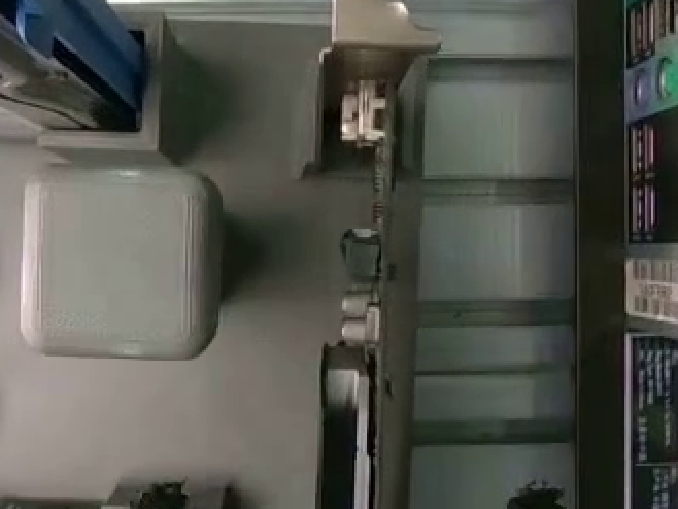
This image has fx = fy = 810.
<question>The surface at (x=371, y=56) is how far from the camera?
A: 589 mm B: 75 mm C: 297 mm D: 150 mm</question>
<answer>D</answer>
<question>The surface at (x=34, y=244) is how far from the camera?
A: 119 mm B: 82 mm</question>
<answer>A</answer>
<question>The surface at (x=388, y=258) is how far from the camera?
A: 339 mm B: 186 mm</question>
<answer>B</answer>
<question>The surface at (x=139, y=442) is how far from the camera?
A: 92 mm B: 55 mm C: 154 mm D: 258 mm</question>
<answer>D</answer>
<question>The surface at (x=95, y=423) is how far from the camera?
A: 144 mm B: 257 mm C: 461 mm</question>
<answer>B</answer>
